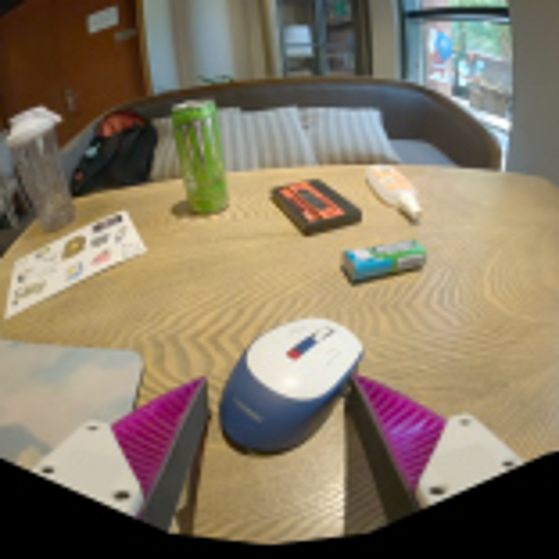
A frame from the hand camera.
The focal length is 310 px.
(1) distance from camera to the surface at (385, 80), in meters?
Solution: 1.227 meters
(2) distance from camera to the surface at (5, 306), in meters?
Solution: 0.288 meters
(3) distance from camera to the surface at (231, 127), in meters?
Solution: 1.118 meters
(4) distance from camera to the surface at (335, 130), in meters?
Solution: 1.119 meters
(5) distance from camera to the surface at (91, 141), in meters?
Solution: 1.206 meters
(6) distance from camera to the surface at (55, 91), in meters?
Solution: 2.032 meters
